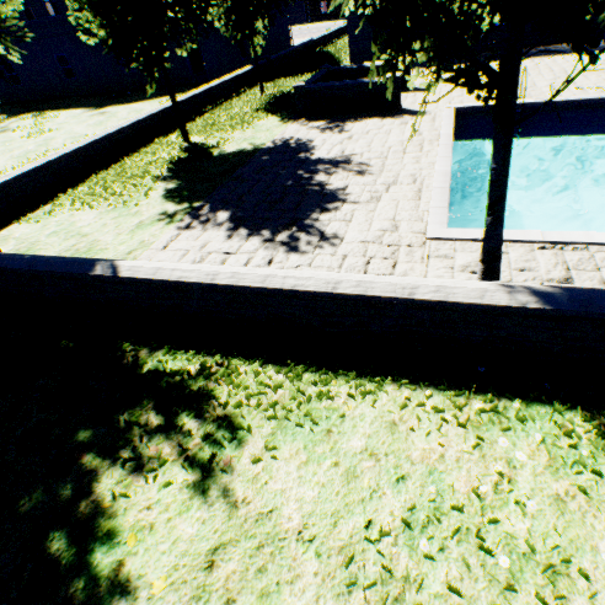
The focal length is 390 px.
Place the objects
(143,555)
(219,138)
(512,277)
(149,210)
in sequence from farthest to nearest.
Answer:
(219,138), (149,210), (512,277), (143,555)

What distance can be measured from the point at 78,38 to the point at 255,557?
3134cm

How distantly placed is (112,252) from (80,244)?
1.04 meters

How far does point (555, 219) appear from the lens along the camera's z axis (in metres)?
10.1

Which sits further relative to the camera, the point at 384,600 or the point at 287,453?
the point at 287,453

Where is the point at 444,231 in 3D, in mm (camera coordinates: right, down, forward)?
(2294, -1166, 6130)

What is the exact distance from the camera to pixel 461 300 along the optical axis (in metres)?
3.83

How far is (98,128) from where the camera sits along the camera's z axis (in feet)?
55.2

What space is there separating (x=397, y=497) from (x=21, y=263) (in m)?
5.94

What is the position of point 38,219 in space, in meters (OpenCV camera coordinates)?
(-6.20, -2.03, 9.46)

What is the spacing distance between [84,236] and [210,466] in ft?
21.1

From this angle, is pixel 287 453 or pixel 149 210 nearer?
pixel 287 453

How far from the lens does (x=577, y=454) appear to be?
3329 mm

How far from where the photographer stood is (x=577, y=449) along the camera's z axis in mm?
3342

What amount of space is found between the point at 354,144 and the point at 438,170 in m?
3.03

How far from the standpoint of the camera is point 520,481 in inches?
128

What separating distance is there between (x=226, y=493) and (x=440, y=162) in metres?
7.61

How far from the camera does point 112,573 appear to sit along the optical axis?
131 inches

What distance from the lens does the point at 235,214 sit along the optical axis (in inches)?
314

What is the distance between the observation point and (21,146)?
1612 centimetres

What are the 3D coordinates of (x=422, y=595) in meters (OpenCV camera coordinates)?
(0.83, 1.97, 2.85)

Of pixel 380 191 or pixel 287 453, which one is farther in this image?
pixel 380 191

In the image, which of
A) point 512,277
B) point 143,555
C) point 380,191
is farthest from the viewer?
point 380,191
